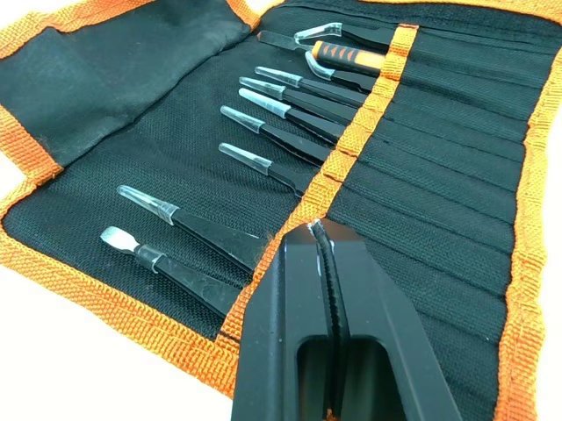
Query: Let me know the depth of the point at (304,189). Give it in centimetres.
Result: 12.2 centimetres
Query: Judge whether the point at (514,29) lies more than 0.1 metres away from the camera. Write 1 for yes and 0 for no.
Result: 1
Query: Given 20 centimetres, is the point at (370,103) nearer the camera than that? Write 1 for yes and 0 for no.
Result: 1
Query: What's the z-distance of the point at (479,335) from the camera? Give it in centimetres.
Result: 9.0 centimetres
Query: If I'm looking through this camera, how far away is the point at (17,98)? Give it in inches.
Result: 5.0 inches
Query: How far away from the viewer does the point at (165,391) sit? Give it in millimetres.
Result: 86 millimetres
